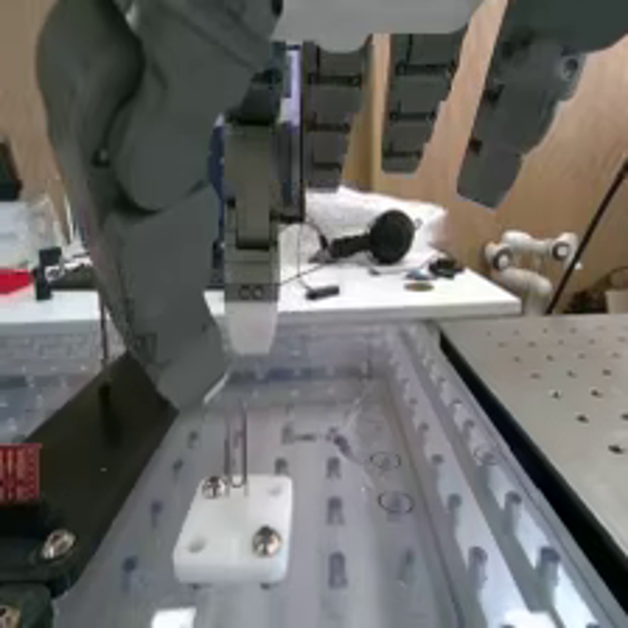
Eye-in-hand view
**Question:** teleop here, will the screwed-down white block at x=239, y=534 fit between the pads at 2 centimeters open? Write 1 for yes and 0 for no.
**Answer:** 0

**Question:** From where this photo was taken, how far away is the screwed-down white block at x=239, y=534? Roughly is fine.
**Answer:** 14 centimeters

